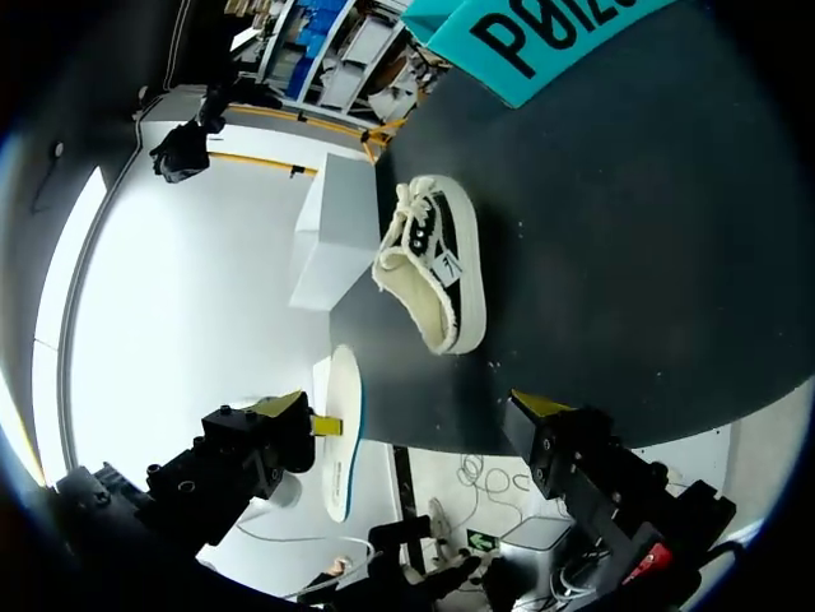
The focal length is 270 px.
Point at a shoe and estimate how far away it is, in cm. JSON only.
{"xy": [428, 260], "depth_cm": 29.1}
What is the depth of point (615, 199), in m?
0.179
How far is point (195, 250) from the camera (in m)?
1.295
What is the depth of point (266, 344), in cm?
144.1
